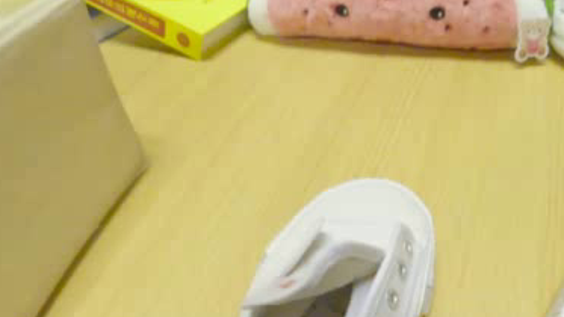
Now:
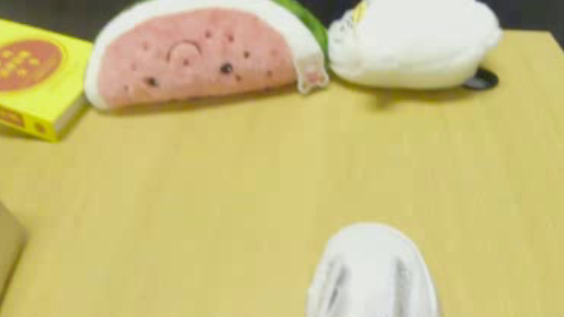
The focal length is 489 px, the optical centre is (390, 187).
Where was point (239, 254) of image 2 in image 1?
[443, 241]
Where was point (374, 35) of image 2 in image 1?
out of view
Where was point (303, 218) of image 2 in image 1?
[529, 209]
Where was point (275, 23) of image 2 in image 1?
out of view
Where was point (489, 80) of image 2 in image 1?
out of view
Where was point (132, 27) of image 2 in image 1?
out of view
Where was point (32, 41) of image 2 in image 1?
out of view
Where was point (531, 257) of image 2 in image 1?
out of view
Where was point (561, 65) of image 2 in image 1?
out of view
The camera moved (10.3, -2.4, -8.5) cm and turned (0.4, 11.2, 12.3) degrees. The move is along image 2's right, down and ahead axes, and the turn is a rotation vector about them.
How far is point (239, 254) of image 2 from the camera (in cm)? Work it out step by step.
Match in image 1: (443, 241)
Lens distortion: too large to triangulate
Depth ≈ 37.3 cm
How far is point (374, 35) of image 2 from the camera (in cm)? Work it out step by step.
Match in image 1: out of view, so can't triangulate
Depth ≈ 49.0 cm
